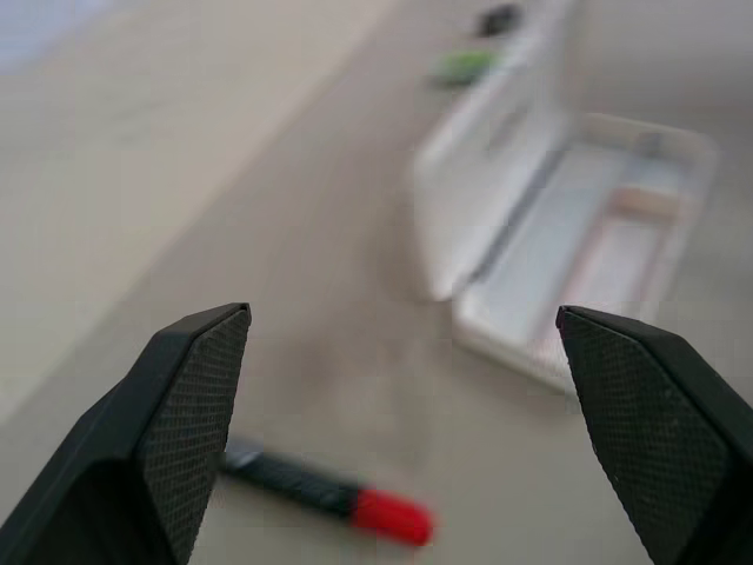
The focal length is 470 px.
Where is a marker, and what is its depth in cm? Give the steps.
Pixel: (380, 512)
Edge pixels: (321, 510), (333, 477)
Apparent size = sqrt((333 - 321)^2 + (510 - 477)^2) = 35 px
Physical size ≈ 1.5 cm
Distance from the camera = focal length * physical size / apparent size = 470 * 1.5 / 35 = 20.1 cm
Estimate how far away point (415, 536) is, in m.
0.19
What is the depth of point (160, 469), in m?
0.06
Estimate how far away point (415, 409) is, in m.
0.23
